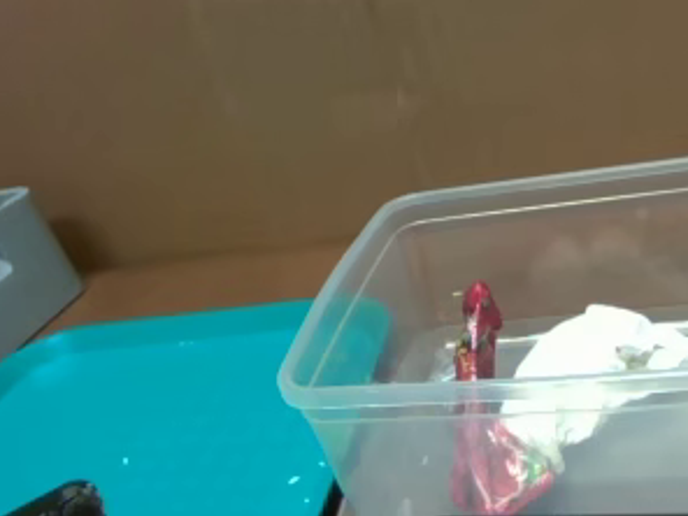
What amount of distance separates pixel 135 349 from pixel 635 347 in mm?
375

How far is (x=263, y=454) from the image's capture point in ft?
1.402

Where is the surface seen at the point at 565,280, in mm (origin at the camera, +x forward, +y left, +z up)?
(423, -129, -13)

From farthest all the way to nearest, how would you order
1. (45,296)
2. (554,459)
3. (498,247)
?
(45,296) → (498,247) → (554,459)

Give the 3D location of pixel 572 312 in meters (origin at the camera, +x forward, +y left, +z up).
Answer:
(0.434, -0.136, -0.033)

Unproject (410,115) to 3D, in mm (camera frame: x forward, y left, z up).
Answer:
(607, -55, 115)

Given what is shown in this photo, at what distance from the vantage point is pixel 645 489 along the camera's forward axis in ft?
0.868

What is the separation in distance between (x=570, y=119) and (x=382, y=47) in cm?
15.7

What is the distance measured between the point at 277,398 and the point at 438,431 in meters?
0.210

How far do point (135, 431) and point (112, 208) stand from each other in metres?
0.303

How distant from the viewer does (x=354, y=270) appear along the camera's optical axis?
0.375m

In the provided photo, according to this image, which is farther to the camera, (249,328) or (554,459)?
(249,328)

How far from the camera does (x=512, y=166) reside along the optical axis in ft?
1.979

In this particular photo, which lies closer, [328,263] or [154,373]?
[154,373]

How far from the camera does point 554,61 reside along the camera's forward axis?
55.3cm

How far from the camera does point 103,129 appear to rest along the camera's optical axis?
69.4 centimetres

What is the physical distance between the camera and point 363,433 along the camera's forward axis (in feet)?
0.953

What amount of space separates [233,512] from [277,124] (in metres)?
0.348

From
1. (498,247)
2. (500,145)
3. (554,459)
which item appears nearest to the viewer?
(554,459)

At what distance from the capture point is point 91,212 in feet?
2.436

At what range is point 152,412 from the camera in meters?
0.500

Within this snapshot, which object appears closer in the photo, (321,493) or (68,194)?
(321,493)

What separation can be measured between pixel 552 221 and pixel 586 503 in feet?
0.577
